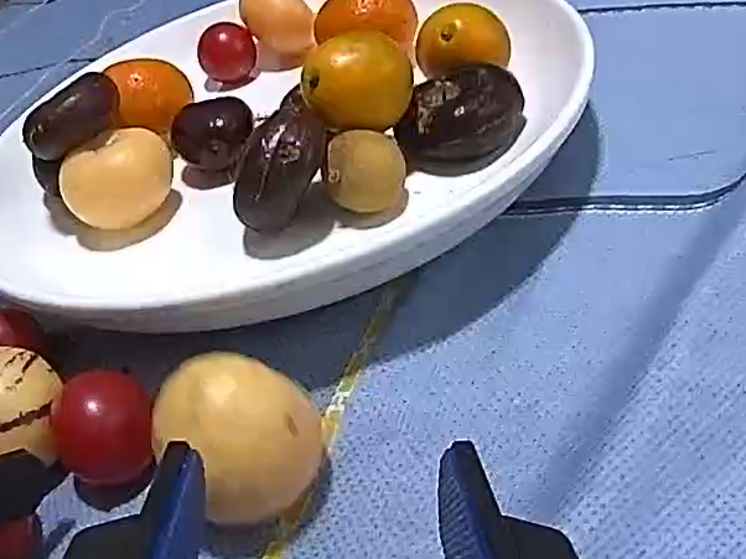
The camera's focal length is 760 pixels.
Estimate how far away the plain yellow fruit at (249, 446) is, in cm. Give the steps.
Physical size ≈ 4.1 cm
Opposite edges: (181, 363), (296, 503)
Size in the image = √((296 - 181)² + (503 - 363)²) = 181 px
Distance from the camera = focal length · physical size / size in the image = 760 · 4.1 / 181 = 17.2 cm
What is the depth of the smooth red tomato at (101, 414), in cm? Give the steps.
Physical size ≈ 3.1 cm
Opposite edges: (101, 369), (101, 484)
Size in the image = 484 - 369 = 115 px
Distance from the camera = focal length · physical size / size in the image = 760 · 3.1 / 115 = 20.5 cm
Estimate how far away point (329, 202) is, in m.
0.26
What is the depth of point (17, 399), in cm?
19.6
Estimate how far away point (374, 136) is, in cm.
24.5
